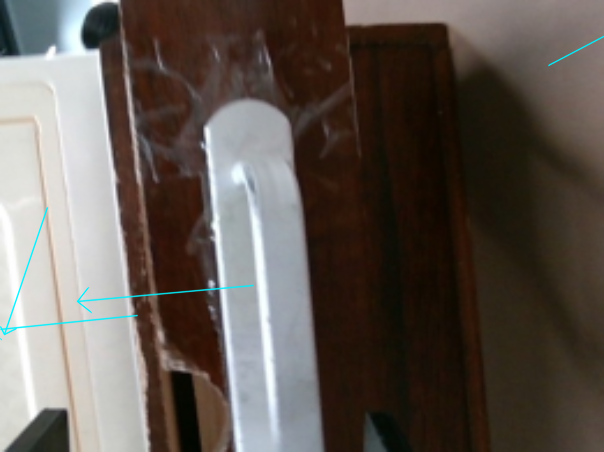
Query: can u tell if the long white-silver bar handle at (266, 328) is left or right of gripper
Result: Right.
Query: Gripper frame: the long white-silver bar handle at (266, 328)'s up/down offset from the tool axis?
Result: Up by 2.9 centimetres.
